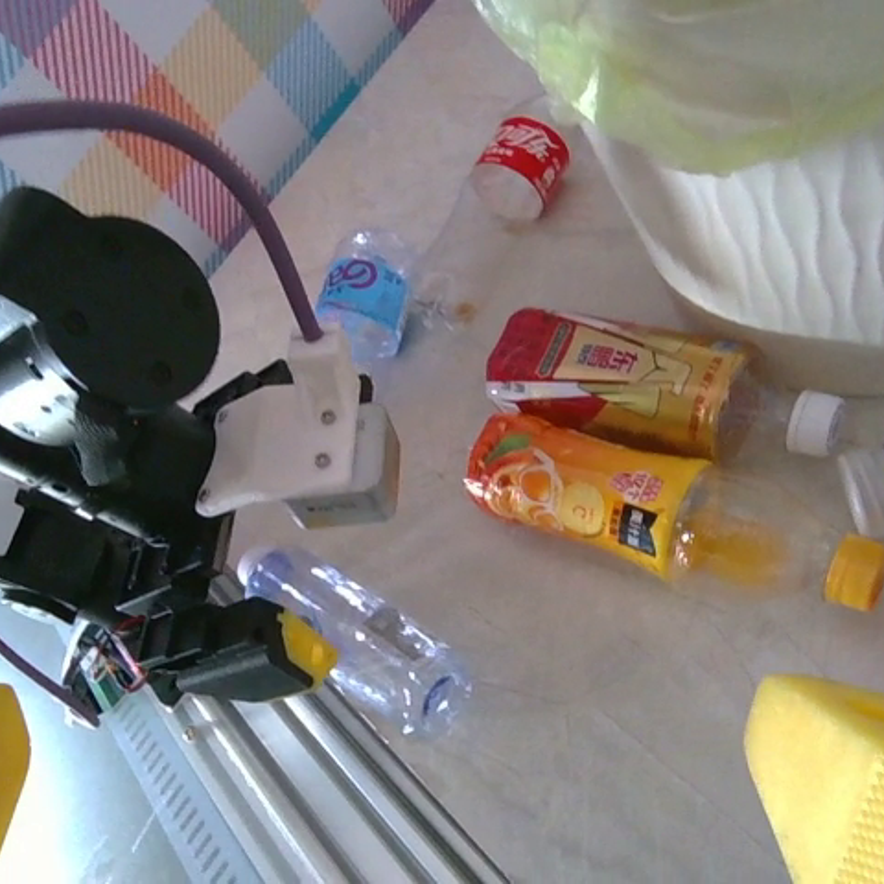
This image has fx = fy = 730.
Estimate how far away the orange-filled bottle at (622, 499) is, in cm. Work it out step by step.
Actual size ≈ 19.9 cm
Endpoints: (474, 449), (880, 588)
Size in pixels = √((880 - 474)² + (588 - 449)²) = 429 px
Depth = focal length · actual size / size in pixels = 730 · 19.9 / 429 = 33.9 cm
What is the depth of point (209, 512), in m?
0.28
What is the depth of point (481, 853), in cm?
36.7
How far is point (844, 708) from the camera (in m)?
0.08
